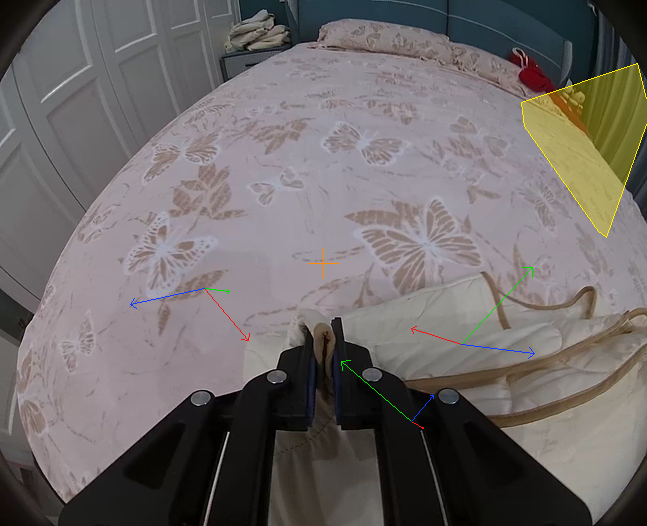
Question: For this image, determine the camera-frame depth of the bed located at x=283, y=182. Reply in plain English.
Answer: From the lens, the bed located at x=283, y=182 is about 0.286 m away.

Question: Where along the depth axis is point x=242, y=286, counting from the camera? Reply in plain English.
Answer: The z-distance from the camera to point x=242, y=286 is 0.212 m.

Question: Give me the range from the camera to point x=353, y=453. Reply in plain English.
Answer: The distance between the camera and point x=353, y=453 comes out to 0.126 m.

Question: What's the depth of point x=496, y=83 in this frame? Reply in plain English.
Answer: The distance between the lens and point x=496, y=83 is 0.747 m.

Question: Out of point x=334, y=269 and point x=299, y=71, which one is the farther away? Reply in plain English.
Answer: Measured from the camera, the farther of point x=334, y=269 and point x=299, y=71 is point x=299, y=71.

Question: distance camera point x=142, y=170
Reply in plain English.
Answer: The camera sees point x=142, y=170 at a depth of 0.316 m.

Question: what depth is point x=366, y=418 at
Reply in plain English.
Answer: In camera coordinates, point x=366, y=418 has a depth of 0.062 m.

